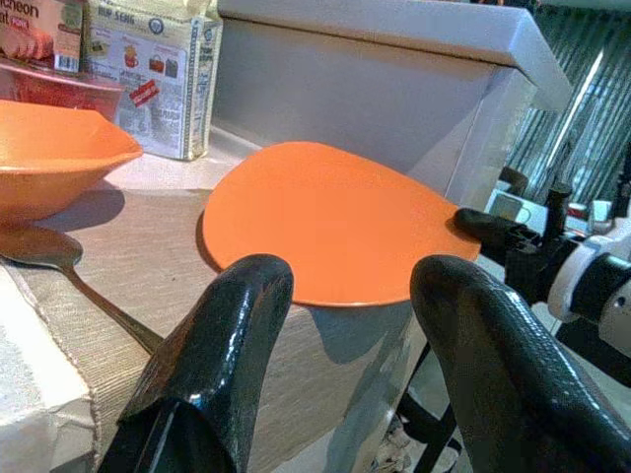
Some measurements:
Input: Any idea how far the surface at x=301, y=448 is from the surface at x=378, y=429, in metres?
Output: That's roughly 0.246 m.
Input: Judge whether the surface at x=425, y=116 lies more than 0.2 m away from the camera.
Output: Yes
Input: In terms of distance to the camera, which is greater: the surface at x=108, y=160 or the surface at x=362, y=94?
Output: I'd go with the surface at x=362, y=94.
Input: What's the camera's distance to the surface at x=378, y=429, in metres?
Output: That's 0.592 m.
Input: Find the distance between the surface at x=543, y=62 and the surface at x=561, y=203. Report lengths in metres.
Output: I get 0.221 m.
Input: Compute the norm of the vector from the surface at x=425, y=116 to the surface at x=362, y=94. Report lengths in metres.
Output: My estimate is 0.086 m.
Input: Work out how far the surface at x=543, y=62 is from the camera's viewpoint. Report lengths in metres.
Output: About 0.423 m.
